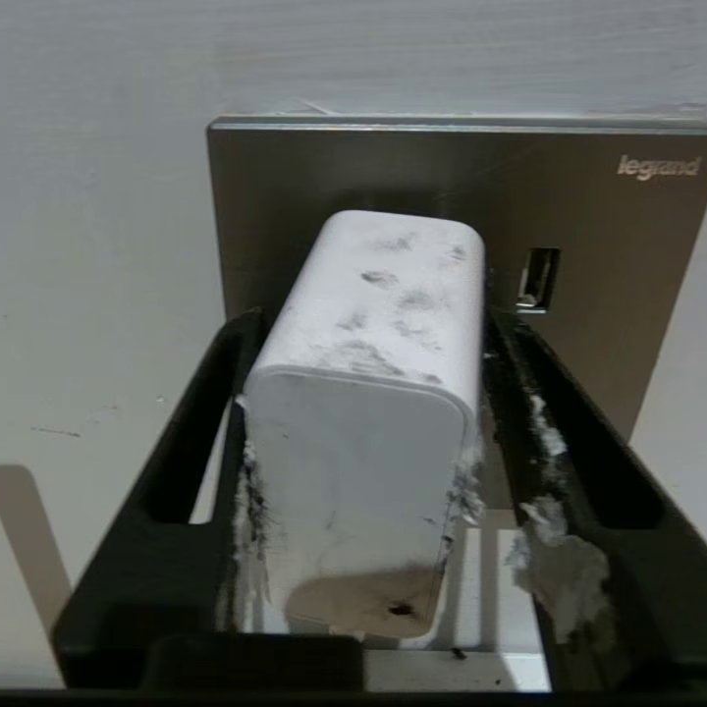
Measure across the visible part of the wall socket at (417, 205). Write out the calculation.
Real span: about 9.2 cm
Edges: (207, 143), (681, 284)
Span in the image = sqrt((681 - 207)^2 + (284 - 143)^2) = 495 px
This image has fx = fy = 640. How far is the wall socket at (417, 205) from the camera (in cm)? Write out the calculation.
Distance from the camera = focal length * real span / span in the image = 640 * 9.2 / 495 = 11.9 cm
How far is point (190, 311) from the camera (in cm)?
13.9
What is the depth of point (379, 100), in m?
0.116
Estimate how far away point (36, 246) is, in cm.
13.4
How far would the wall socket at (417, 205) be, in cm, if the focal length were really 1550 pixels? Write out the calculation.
Distance from the camera = focal length * real span / span in the image = 1550 * 9.2 / 495 = 28.8 cm
